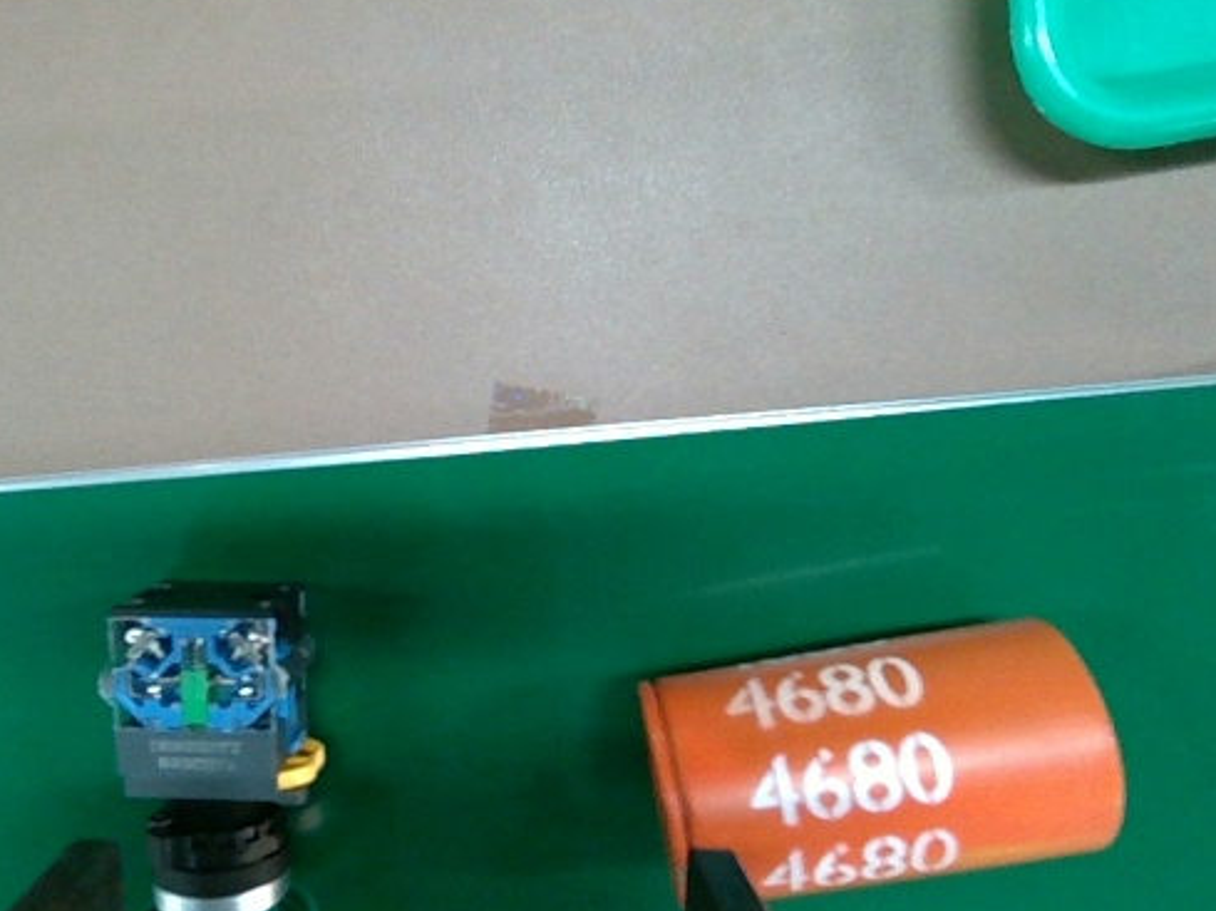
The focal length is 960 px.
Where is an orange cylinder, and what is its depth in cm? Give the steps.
Location: (919, 755)
Edges: (659, 796), (1110, 726)
Apparent size = √((1110 - 659)² + (796 - 726)²) = 456 px
Actual size ≈ 8.4 cm
Distance from the camera = focal length · actual size / apparent size = 960 · 8.4 / 456 = 17.7 cm
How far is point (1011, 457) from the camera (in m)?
0.20
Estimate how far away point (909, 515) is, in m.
0.20
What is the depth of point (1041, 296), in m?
0.26
